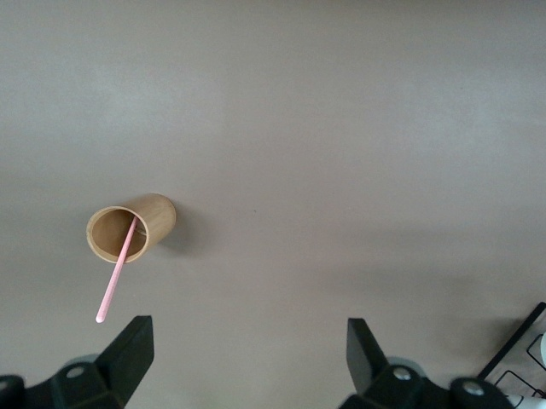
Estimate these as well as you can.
Side offset from my fingertips to the brown cup at pixel (124, 227)?

Left 222 mm

fingertips to the chopstick at pixel (116, 277) under 150 mm? Reply YES or NO.

NO

What's the approach distance from the fingertips to the brown cup at pixel (124, 227)?

357 mm

